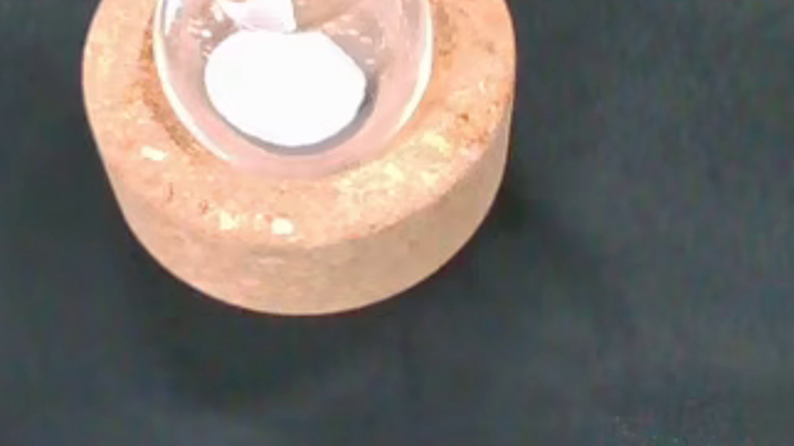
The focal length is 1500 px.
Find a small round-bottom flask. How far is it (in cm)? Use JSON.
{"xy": [294, 38], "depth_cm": 25.5}
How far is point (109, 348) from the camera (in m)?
0.281
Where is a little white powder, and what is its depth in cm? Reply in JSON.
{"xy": [284, 87], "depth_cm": 26.2}
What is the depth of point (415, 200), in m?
0.260
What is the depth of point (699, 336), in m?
0.276
